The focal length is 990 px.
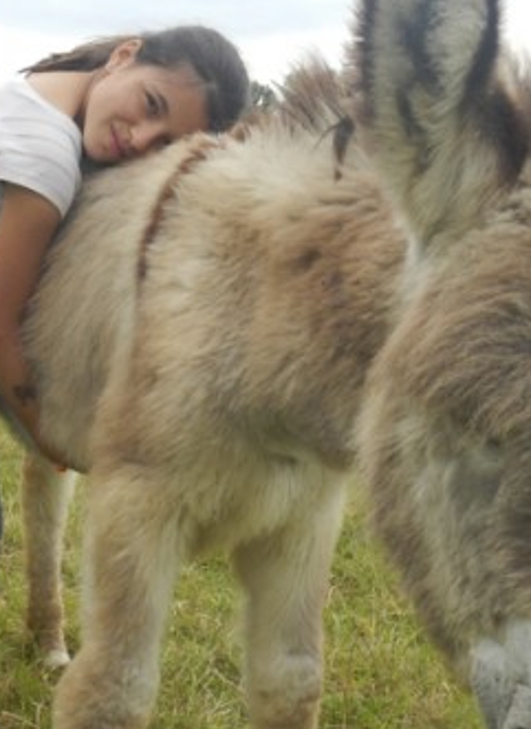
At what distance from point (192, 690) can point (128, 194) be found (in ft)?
5.58

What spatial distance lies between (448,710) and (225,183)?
1.96 m

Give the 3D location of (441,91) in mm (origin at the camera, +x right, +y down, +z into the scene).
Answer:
(308, -477, 1742)

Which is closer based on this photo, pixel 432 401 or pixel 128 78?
pixel 432 401

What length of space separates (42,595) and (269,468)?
1654mm

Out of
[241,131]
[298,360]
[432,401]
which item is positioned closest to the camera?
[432,401]

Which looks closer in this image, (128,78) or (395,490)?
(395,490)

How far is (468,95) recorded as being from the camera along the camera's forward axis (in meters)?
1.76

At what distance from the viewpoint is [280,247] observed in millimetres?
2166

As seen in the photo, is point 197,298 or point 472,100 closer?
point 472,100

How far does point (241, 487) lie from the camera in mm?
2348

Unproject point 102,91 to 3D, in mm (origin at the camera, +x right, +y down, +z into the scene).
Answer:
(-439, -736, 2694)

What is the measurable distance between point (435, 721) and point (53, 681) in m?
1.33

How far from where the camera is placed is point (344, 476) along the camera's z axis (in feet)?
8.13

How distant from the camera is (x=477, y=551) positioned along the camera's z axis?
5.51 feet

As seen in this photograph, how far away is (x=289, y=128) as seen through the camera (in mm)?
2420

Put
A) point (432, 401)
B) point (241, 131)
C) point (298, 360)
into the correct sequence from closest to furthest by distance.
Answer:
point (432, 401) → point (298, 360) → point (241, 131)

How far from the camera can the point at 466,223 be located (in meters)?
1.81

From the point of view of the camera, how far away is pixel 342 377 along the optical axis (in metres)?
2.02

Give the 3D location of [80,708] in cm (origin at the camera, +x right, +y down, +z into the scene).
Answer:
(-44, 81, 232)

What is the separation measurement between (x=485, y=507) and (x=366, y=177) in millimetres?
827

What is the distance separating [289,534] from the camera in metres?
2.63

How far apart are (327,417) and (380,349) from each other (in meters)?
0.23
